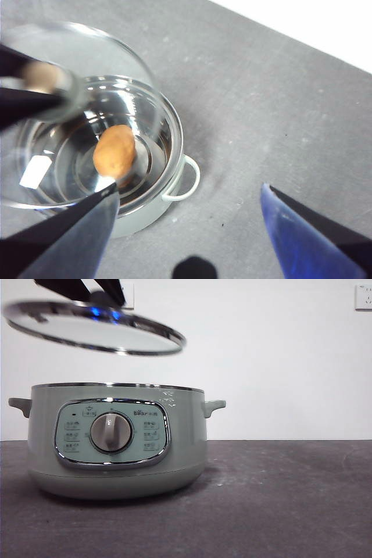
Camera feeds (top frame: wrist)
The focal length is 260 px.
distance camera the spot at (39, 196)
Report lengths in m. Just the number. 0.350
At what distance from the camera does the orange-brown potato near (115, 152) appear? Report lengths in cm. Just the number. 40.4
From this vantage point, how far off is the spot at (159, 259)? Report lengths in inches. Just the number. 17.1
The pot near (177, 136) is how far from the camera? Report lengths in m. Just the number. 0.392
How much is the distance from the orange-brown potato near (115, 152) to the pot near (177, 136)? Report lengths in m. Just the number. 0.100
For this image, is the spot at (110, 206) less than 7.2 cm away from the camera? No
